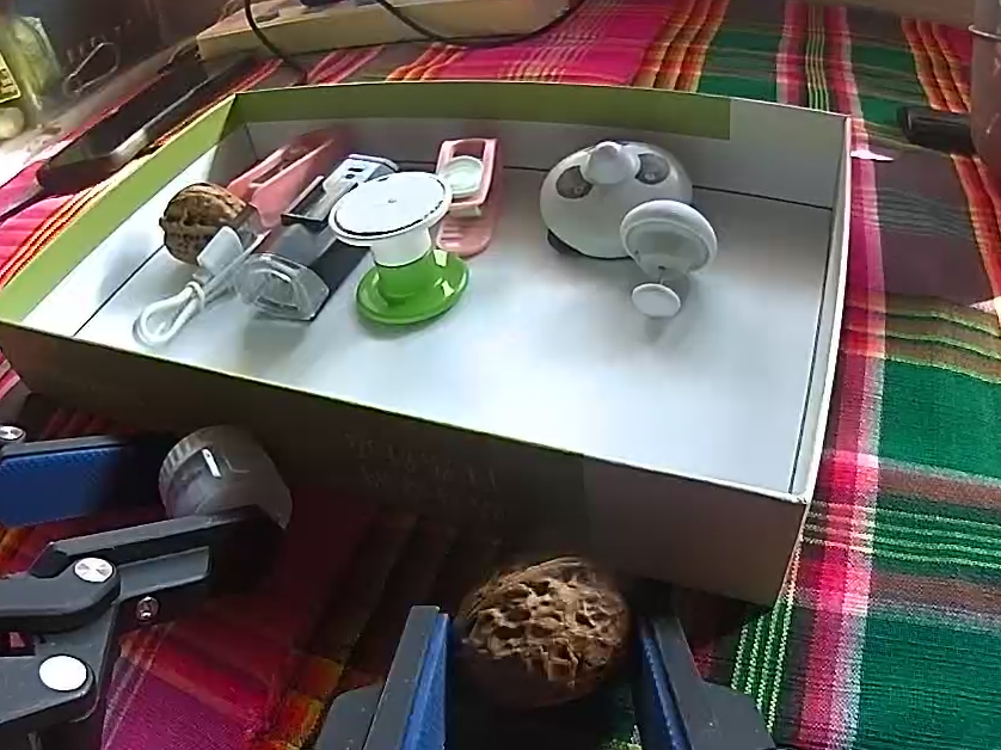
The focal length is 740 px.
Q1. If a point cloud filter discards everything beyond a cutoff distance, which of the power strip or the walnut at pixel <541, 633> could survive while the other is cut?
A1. The walnut

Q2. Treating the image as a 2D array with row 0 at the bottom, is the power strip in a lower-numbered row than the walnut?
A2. No

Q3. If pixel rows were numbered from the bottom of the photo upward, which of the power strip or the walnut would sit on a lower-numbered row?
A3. The walnut

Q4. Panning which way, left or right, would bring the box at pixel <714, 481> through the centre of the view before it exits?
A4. Right

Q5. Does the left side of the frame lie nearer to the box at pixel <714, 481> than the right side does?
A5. No

